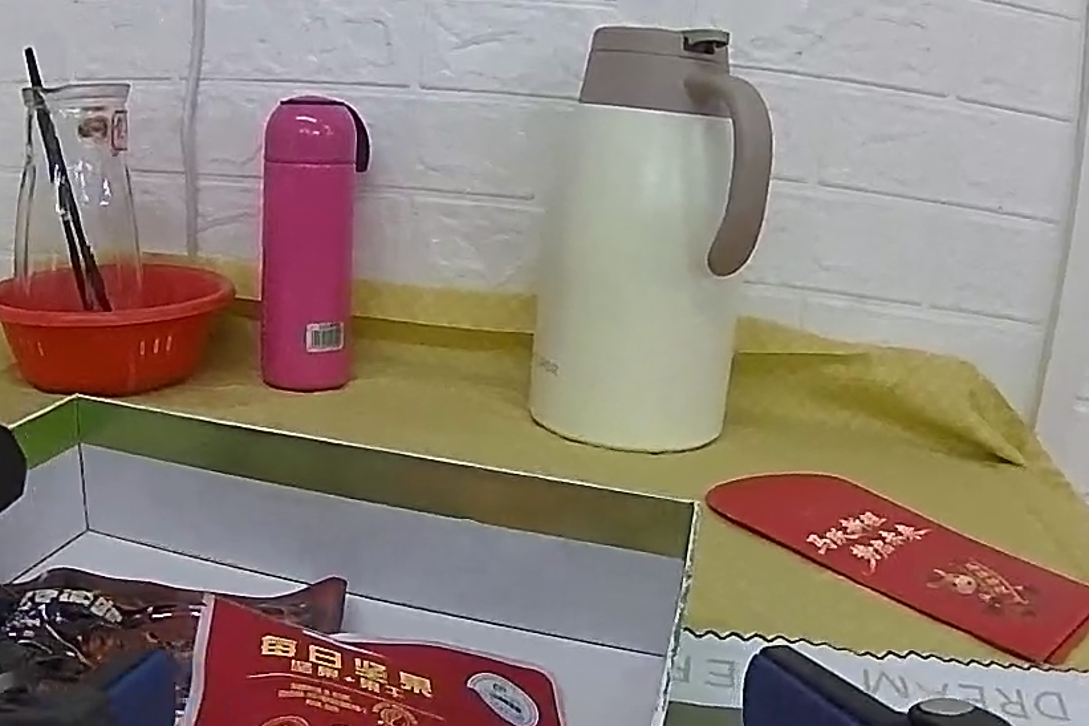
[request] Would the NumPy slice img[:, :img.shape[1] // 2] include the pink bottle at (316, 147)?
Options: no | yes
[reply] yes
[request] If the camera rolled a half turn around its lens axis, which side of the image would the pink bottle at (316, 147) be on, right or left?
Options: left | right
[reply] right
